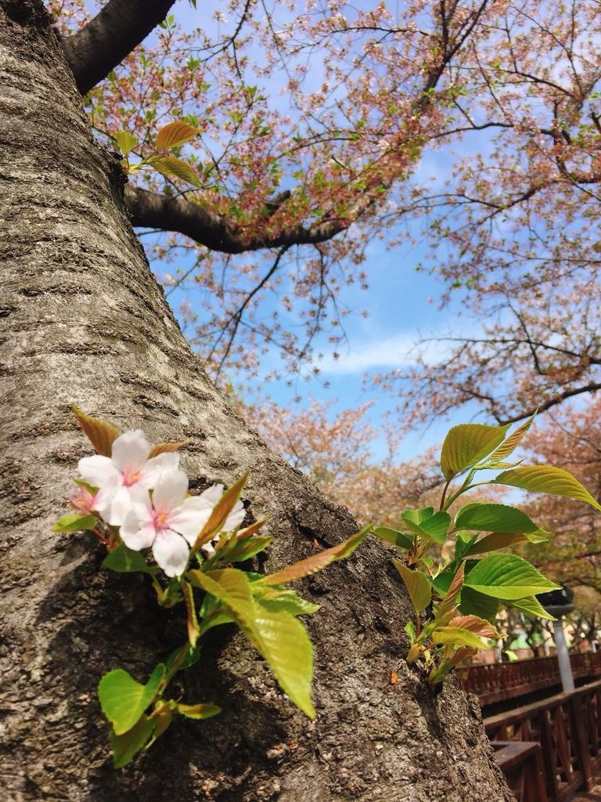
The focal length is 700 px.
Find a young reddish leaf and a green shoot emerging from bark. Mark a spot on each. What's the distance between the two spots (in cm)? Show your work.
Young reddish leaf: at (318, 561), depth: about 30.7 cm
Green shoot emerging from bark: at (188, 574), depth: about 31.2 cm
Difference across the image: about 5.8 cm
Depth difference = 31.2 - 30.7 = 0.5 cm
Total distance = sqrt(difference across the image^2 + depth difference^2) = sqrt(5.8^2 + 0.5^2) = 5.8 cm
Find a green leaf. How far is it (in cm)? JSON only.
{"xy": [266, 632], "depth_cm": 28.4}
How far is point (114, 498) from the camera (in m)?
0.30
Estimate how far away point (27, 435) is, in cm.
38.6
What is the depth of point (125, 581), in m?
0.34
